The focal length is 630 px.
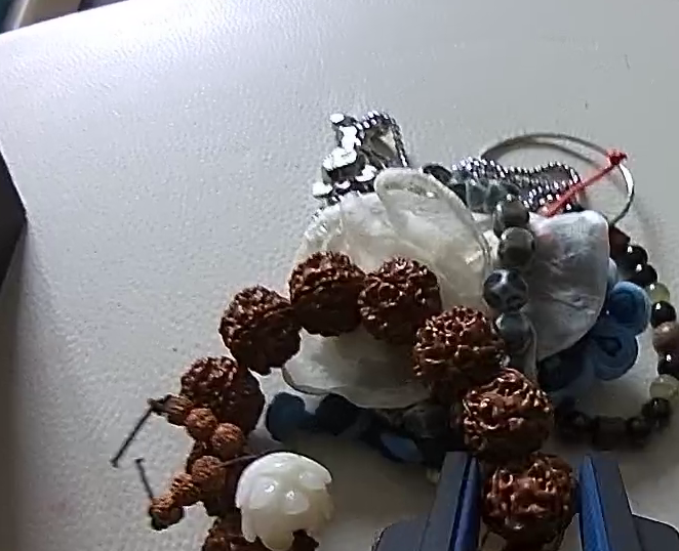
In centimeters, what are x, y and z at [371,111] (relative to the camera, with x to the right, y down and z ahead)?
(0.9, -5.5, 20.9)

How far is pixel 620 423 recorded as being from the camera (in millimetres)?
136

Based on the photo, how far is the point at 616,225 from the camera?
0.585 ft

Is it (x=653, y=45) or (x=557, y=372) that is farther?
(x=653, y=45)

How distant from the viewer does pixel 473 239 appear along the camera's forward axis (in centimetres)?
13.7

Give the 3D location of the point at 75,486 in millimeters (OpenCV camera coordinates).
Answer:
(-66, 47, 135)

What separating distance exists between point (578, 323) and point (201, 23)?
0.197 meters

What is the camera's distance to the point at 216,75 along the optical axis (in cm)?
22.3

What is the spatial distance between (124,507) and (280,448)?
40 millimetres

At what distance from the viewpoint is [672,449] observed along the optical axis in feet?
0.442

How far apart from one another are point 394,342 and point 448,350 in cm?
1.5

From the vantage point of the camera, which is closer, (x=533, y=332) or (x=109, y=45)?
(x=533, y=332)

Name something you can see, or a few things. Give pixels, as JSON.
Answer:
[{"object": "brown rudraksha-bead bracelet", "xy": [418, 354]}]

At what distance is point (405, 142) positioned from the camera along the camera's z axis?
0.656 feet

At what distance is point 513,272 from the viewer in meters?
0.135

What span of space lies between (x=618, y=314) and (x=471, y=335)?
44mm

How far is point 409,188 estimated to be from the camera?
14.4 centimetres

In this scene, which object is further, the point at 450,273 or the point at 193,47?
the point at 193,47
